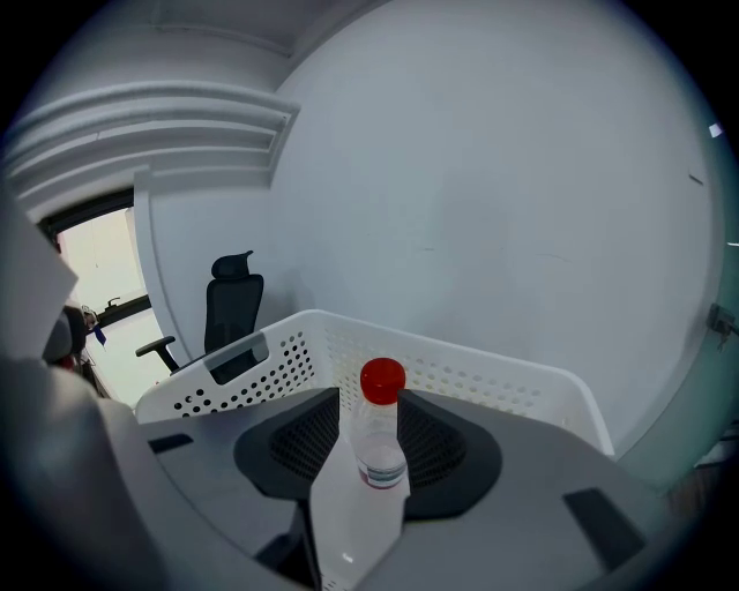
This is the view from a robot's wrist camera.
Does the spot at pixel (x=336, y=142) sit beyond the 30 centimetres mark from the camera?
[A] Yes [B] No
[A] Yes

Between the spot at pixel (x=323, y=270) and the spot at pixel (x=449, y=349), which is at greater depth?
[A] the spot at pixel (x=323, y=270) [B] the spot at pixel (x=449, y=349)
[A] the spot at pixel (x=323, y=270)

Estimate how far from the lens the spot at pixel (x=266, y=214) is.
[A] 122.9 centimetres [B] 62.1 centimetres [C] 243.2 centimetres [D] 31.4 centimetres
[A] 122.9 centimetres

